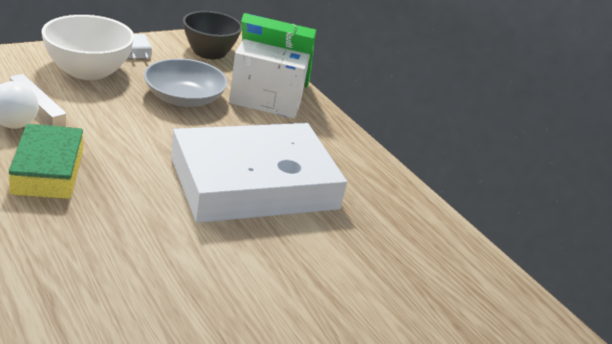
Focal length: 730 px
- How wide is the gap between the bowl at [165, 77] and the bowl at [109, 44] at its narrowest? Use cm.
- approx. 3.2cm
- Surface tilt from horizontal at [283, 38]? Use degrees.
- approx. 57°
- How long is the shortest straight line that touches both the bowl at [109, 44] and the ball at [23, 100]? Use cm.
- approx. 8.9cm
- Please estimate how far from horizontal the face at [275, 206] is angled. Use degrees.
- approx. 90°
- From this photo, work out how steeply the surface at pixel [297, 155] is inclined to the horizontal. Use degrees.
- approx. 0°
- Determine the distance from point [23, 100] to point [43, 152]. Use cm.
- approx. 9.5cm
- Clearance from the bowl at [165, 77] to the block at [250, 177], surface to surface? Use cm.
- approx. 8.9cm
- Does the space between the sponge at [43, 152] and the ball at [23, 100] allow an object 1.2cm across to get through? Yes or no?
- yes
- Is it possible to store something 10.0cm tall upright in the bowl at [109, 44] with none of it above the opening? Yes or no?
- no
